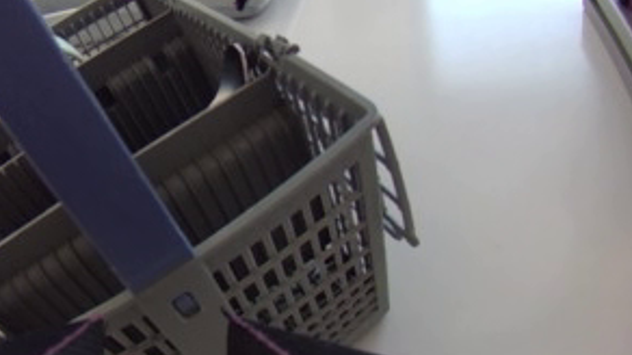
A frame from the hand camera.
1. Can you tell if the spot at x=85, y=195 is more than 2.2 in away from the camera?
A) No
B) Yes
B)
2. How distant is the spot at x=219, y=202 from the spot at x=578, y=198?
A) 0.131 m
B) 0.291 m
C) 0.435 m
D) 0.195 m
D)
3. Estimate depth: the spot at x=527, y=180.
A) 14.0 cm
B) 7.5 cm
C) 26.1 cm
C)
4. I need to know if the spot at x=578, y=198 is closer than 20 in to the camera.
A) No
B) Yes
B)
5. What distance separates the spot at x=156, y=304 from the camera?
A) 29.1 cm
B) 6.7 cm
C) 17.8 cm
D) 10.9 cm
D)
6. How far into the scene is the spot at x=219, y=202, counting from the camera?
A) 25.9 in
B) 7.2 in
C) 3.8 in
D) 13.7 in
B)
